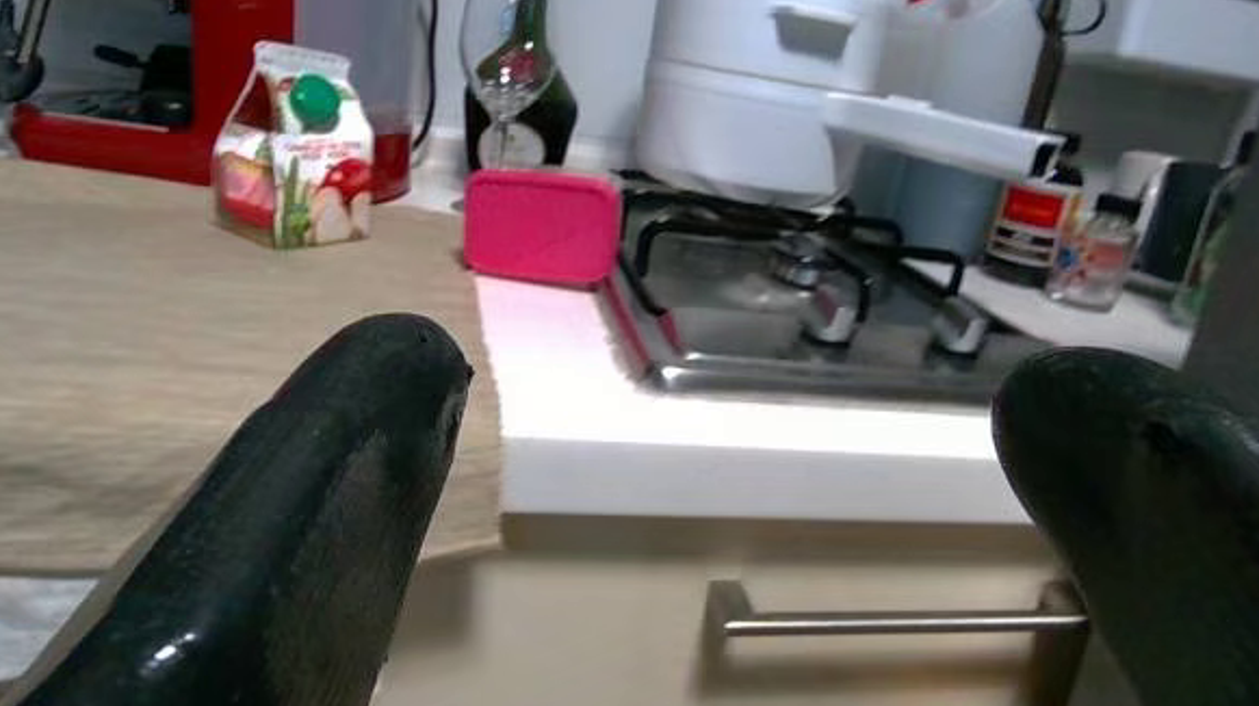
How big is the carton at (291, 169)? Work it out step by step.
Actual span: about 12.3 cm
Opposite edges: (288, 248), (298, 47)
Span in pixels = sqrt((298 - 288)^2 + (248 - 47)^2) = 201 px
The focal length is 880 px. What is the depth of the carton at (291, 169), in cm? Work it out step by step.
Depth = focal length * actual span / span in pixels = 880 * 12.3 / 201 = 53.9 cm
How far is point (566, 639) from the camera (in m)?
0.40
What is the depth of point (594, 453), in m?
0.36
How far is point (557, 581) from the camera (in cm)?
39.1
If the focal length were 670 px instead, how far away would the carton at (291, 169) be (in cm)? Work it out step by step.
Depth = focal length * actual span / span in pixels = 670 * 12.3 / 201 = 41.0 cm
